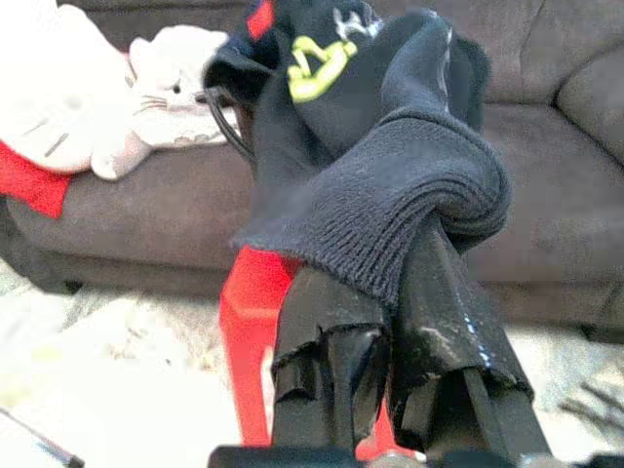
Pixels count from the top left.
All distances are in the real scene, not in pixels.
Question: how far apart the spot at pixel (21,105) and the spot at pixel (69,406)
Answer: 67cm

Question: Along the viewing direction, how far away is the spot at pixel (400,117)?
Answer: 9cm

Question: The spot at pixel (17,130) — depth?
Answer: 79cm

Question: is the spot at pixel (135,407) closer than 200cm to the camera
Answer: yes

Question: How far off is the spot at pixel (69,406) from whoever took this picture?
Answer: 93cm

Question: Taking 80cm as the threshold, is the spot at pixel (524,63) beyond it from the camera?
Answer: yes

